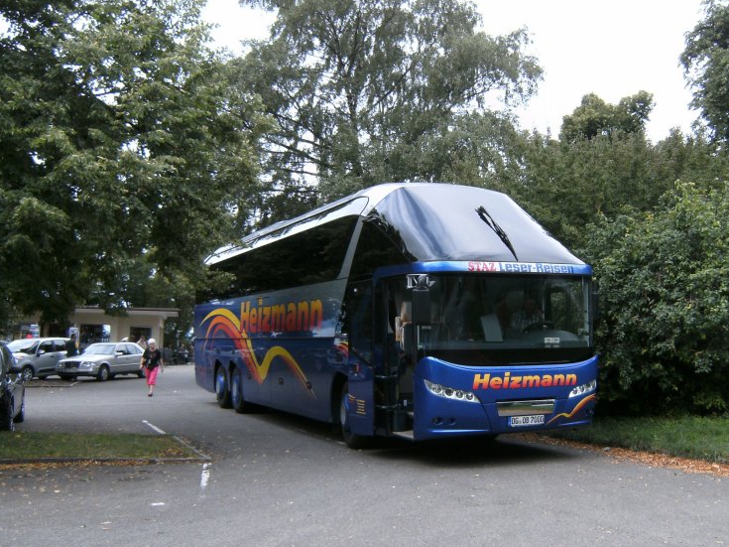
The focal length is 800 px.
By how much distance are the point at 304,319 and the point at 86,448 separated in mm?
4286

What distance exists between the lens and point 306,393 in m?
14.8

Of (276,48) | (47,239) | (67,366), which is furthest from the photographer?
(67,366)

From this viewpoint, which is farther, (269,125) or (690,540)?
(269,125)

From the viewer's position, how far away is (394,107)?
101 ft

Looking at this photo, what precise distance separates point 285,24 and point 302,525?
2586 centimetres

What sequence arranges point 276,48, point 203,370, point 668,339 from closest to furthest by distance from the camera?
point 668,339 → point 203,370 → point 276,48

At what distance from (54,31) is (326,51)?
2071 centimetres

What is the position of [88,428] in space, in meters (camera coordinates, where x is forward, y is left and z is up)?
(16.62, 5.64, -3.17)

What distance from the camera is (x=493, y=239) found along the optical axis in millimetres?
11362

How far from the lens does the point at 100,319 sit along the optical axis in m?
55.7

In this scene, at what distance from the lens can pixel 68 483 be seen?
33.8ft

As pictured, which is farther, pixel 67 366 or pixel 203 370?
pixel 67 366

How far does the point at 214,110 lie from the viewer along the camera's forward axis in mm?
12638

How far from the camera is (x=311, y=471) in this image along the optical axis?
11.1 m

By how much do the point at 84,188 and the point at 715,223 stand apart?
30.9ft

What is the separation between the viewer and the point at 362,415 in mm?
12305

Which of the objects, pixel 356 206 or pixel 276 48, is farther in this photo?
pixel 276 48

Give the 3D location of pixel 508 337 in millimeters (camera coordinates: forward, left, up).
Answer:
(10837, -1969, -869)

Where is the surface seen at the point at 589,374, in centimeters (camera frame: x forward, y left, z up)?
(1131, -323, -145)

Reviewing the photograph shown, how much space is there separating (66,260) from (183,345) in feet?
204

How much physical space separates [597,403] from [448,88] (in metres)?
19.0

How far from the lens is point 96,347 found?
36.9m
